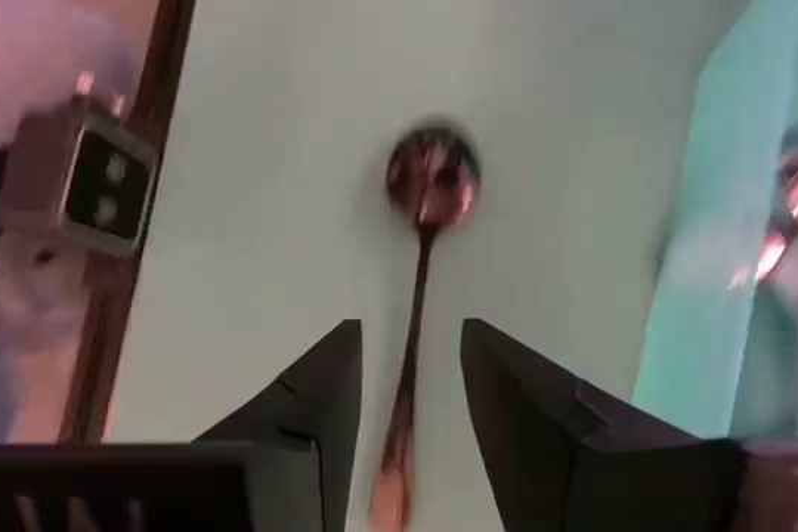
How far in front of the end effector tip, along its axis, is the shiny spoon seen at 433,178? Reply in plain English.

Projected onto the approach axis, the distance from the fingertips to the shiny spoon seen at 433,178 comes to 10.0 cm.

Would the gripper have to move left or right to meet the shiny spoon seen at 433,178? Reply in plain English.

With the gripper as reference, the shiny spoon seen at 433,178 sits to the right.

